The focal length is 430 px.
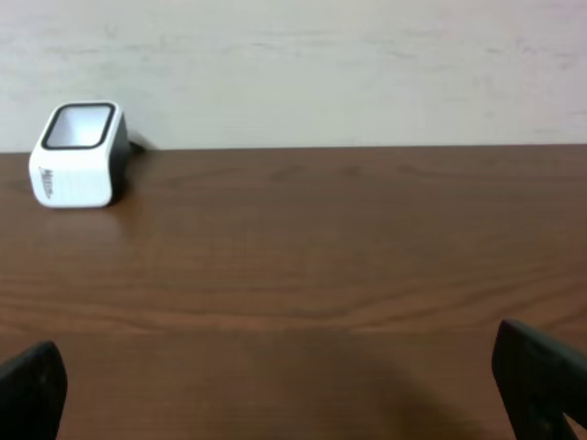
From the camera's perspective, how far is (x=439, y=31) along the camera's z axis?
532 millimetres

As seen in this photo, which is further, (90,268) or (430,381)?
(90,268)

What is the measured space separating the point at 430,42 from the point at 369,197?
0.216 m

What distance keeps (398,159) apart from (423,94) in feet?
0.297

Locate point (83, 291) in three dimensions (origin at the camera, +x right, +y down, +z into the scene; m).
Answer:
(-0.178, 0.061, 0.354)

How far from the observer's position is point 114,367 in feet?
0.950

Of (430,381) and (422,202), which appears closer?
(430,381)

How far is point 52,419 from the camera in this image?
0.087 meters

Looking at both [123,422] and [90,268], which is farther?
[90,268]

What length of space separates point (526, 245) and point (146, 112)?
0.475m

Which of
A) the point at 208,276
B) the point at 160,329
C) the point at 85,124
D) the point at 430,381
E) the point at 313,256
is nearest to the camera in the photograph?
the point at 430,381

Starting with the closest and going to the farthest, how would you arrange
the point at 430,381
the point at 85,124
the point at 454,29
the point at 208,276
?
1. the point at 430,381
2. the point at 208,276
3. the point at 85,124
4. the point at 454,29

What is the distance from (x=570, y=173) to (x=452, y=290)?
307mm

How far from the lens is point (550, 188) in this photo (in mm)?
520

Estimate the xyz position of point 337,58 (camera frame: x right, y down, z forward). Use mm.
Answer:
(55, -203, 541)

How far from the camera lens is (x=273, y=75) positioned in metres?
0.548

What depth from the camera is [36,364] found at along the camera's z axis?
3.21 inches

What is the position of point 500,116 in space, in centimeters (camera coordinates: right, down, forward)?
(28.1, -14.1, 59.8)

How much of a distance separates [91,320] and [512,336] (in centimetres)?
31.6

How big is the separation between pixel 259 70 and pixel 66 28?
0.241 meters

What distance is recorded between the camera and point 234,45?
20.65 inches

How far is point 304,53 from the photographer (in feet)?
1.756

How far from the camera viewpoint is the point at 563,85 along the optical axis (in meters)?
0.580
